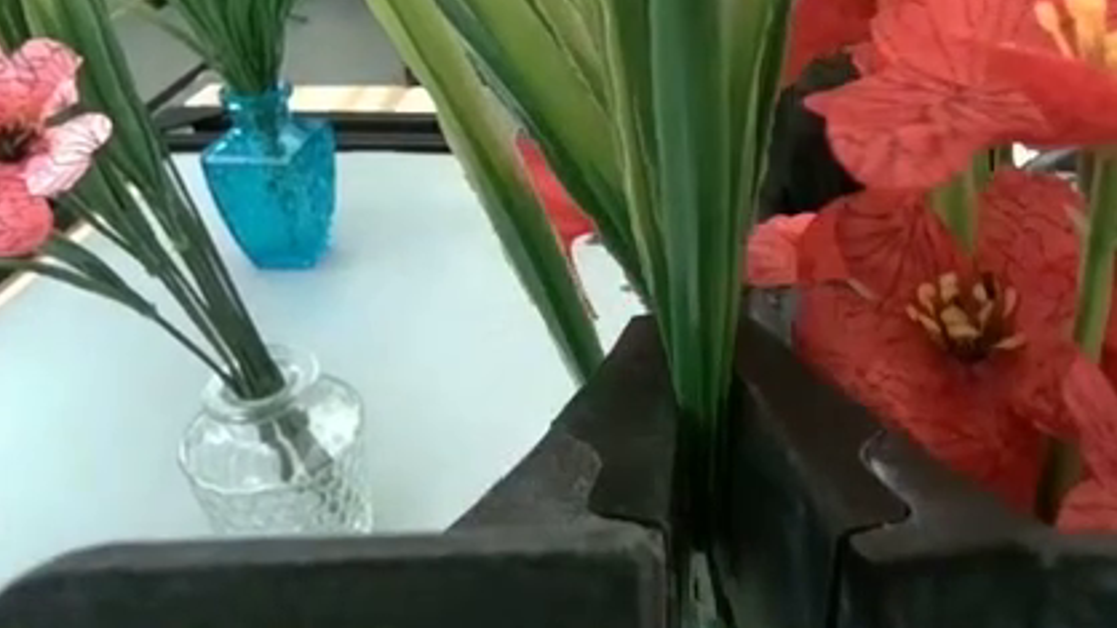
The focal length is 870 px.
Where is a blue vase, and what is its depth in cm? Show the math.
Location: (273, 153)
Edge pixels: (207, 176), (335, 176)
Size in the image = 335 - 207 = 128 px
Real size: about 8.4 cm
Distance = focal length * real size / size in the image = 870 * 8.4 / 128 = 57.1 cm
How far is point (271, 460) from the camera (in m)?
0.347
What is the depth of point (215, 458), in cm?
34.8
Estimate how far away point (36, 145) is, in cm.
22.4
